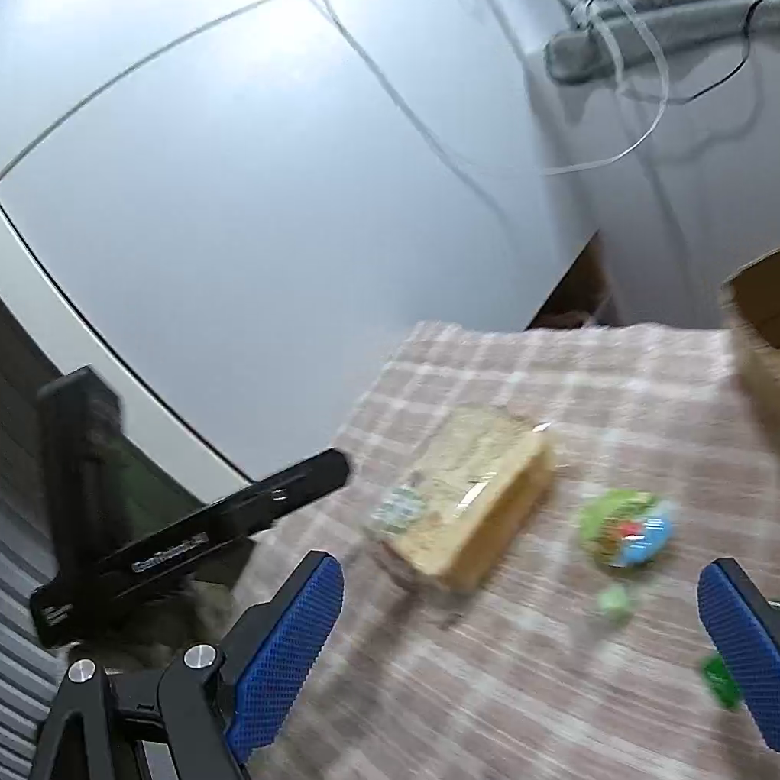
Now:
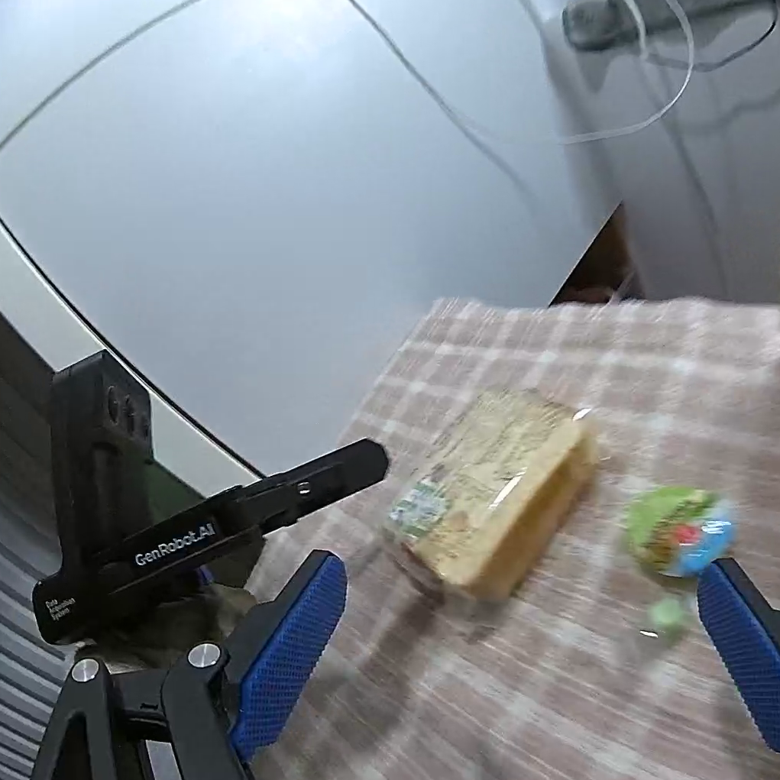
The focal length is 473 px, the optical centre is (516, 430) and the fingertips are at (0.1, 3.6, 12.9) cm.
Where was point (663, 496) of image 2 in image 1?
[612, 499]
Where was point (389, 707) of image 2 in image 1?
[367, 689]
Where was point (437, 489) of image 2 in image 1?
[415, 492]
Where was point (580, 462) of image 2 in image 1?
[540, 470]
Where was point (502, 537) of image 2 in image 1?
[470, 534]
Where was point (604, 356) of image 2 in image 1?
[568, 376]
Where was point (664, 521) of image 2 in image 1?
[610, 519]
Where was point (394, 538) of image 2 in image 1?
[375, 536]
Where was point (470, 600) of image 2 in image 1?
[442, 591]
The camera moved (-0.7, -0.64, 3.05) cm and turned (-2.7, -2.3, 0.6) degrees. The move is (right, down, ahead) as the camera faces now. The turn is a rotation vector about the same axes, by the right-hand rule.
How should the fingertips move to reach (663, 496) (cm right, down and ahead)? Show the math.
Same point in image 1: (612, 499)
Lens distortion: too large to triangulate
Depth by eye ≈ 19.6 cm
Right of the camera ≈ 6.3 cm
Down from the camera ≈ 2.9 cm
Offset = (right, down, depth) − fingertips = (6.3, 2.9, 19.6) − (0.1, 3.6, 12.9) = (6.2, -0.7, 6.7) cm
Between the fingers? no
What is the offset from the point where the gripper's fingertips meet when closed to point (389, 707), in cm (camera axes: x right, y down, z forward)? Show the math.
Same point in image 1: (367, 689)
Lens distortion: large, but it has little effect on this depth
Corrected for the turn = (367, 689) rotated by (2.7, 2.3, -0.6) degrees = (393, 659)
Parallax in y = 659 − 707 = -48 px
Pixels from centre = 659 − 430 = 229 px
Depth = (focal length × move down − pixels from centre × move ahead) / parallax = (473 × (-0.64) − 229 × 3.05) / (-48) = (-302.72 − 698.45) / (-48) = -1001.17 / (-48) = 20.9 cm
Right of the camera ≈ -6.6 cm
Down from the camera ≈ 14.5 cm
Offset = (right, down, depth) − fingertips = (-6.6, 14.5, 20.9) − (0.1, 3.6, 12.9) = (-6.7, 10.9, 8.0) cm
Between the fingers? no
